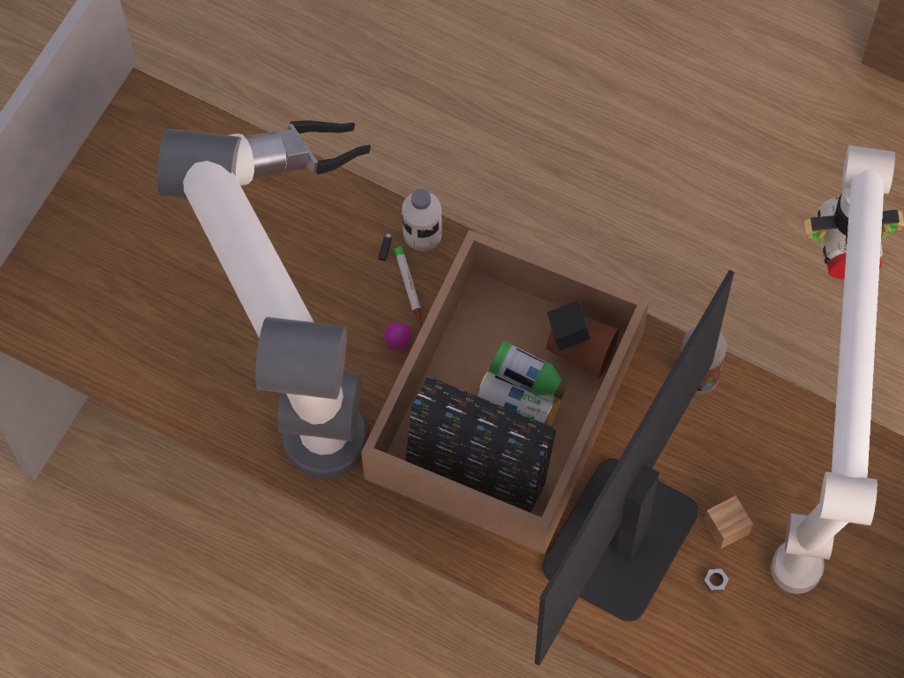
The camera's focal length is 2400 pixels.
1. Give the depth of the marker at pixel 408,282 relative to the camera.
12.5 ft
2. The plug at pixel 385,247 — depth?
12.6 ft
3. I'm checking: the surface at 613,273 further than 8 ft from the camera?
yes
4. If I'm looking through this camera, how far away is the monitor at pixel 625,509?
11.2 ft
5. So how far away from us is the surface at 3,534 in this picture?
14.5 ft
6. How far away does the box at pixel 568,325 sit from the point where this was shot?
12.0 ft
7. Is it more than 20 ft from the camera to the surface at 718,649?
no
